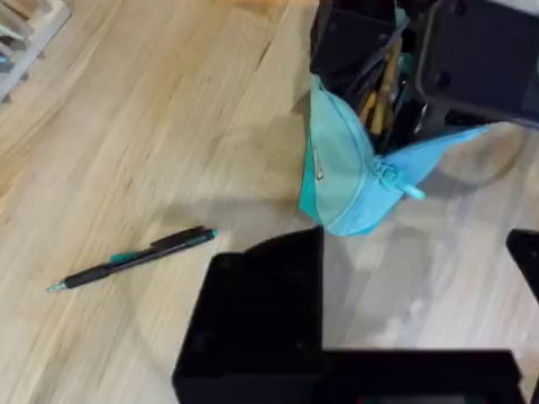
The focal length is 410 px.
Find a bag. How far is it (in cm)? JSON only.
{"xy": [358, 181], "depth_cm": 32.6}
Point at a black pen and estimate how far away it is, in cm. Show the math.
Pixel: (179, 241)
Endpoints: (49, 287), (212, 230)
Size in pixels = √((212 − 49)² + (287 − 230)²) = 173 px
Real size ≈ 14.5 cm
Depth = focal length × real size / size in pixels = 410 × 14.5 / 173 = 34.4 cm
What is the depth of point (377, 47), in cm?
25.2
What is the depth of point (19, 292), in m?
0.348
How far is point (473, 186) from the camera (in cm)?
41.6
